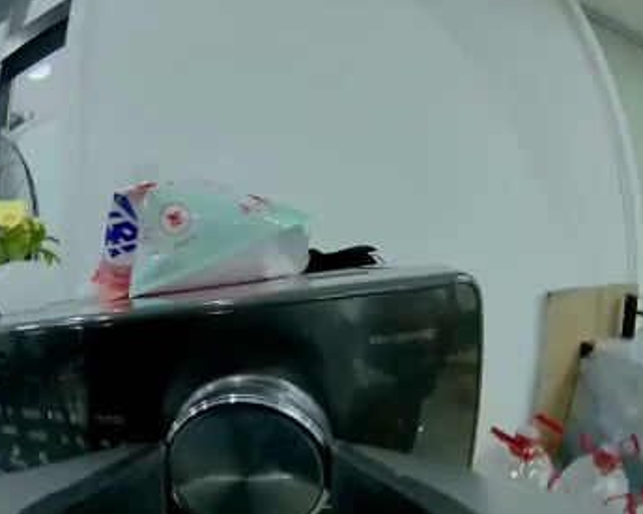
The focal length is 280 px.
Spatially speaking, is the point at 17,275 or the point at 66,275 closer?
the point at 17,275

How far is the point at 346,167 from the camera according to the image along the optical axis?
89.0cm

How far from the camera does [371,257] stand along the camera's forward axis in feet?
1.318

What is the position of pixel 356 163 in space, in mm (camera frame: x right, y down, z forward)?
(111, -288, 892)

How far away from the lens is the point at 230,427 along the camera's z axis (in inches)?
3.07

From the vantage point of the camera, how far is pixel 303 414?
86 millimetres

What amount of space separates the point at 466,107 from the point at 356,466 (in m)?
1.133

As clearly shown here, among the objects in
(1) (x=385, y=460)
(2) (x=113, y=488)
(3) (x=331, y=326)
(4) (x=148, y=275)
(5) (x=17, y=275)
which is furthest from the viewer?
(5) (x=17, y=275)

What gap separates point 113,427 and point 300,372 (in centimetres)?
8.9

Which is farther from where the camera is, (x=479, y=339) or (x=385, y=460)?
(x=479, y=339)

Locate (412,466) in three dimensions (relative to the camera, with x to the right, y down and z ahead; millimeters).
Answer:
(27, 53, 63)

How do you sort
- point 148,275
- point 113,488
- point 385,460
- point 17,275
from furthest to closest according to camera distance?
point 17,275 > point 148,275 > point 385,460 > point 113,488

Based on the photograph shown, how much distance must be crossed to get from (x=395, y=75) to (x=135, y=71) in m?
0.923

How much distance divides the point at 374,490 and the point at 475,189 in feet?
3.343

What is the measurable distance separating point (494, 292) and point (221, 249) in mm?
961

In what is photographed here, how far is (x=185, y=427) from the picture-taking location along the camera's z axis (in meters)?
0.075

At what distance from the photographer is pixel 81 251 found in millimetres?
831

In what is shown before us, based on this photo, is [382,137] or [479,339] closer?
[479,339]

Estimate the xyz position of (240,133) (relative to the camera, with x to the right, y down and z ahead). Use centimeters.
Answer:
(-24.5, -40.7, 87.3)

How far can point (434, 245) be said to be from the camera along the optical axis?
900 mm

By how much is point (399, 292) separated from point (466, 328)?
35 millimetres

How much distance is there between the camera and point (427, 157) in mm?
906

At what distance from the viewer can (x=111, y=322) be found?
9.4cm
